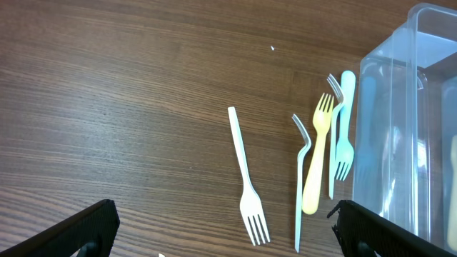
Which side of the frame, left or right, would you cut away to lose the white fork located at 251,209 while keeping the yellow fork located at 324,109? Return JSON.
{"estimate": "left"}
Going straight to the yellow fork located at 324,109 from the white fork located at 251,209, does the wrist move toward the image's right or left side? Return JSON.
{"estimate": "right"}
